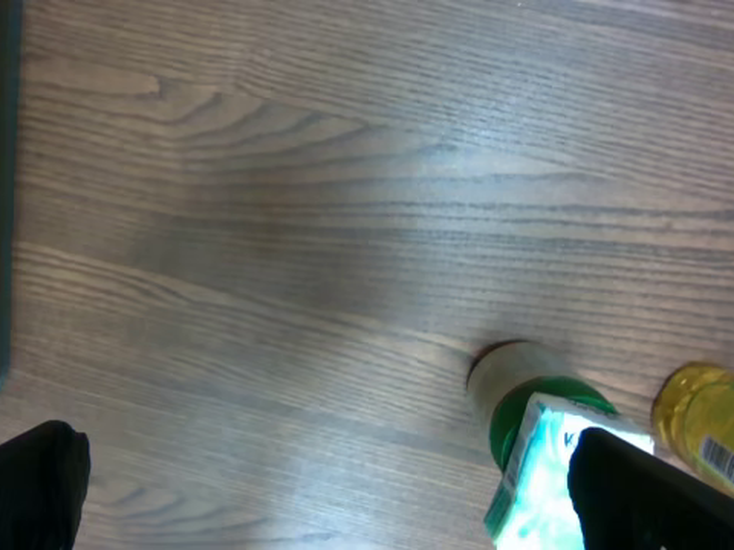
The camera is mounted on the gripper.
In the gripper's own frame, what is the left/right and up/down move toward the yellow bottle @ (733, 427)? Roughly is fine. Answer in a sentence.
Aligning the claw with the yellow bottle @ (733, 427) in the tool frame takes 22cm to the right and 12cm down.

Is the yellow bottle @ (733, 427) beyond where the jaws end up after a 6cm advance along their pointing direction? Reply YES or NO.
YES

